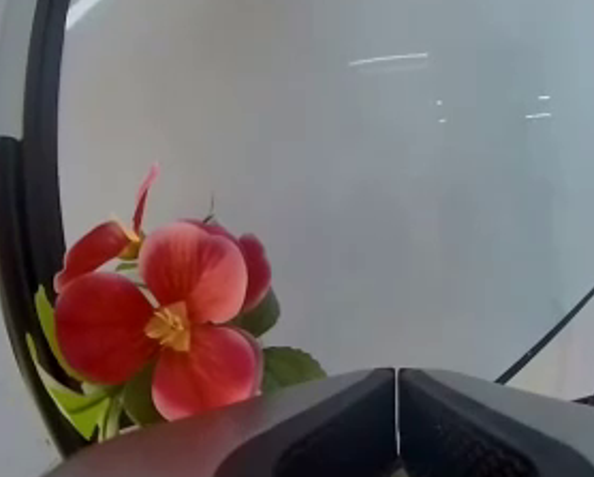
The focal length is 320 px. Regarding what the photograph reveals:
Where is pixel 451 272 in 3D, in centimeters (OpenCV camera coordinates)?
(15.8, 3.9, 30.8)

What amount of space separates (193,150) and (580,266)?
690 mm

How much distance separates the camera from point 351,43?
0.779 feet

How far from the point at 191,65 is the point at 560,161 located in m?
0.561

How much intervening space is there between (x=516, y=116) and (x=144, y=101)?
0.424 m

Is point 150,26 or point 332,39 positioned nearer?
point 150,26

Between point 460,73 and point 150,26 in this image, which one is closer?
point 150,26

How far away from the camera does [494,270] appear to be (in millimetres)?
343

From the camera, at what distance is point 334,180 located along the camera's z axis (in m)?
0.245

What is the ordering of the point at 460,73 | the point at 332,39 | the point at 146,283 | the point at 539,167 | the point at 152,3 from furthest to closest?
the point at 539,167
the point at 460,73
the point at 332,39
the point at 152,3
the point at 146,283

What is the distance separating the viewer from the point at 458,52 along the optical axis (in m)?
0.291

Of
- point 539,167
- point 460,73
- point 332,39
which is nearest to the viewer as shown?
point 332,39

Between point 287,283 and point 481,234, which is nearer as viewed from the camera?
point 287,283

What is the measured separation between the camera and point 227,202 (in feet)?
0.695

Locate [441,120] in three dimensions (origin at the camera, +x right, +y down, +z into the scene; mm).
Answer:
(140, -120, 287)

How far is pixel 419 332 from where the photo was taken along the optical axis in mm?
290

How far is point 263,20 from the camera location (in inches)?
8.16

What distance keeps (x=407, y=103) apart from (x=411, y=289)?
0.175 meters

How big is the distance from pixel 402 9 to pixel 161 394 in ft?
1.103

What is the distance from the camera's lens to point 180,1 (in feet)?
0.600

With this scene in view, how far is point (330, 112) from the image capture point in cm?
23.8

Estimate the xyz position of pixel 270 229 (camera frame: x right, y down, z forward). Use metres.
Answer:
(-0.018, -0.006, 0.225)

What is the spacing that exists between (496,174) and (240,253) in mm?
359
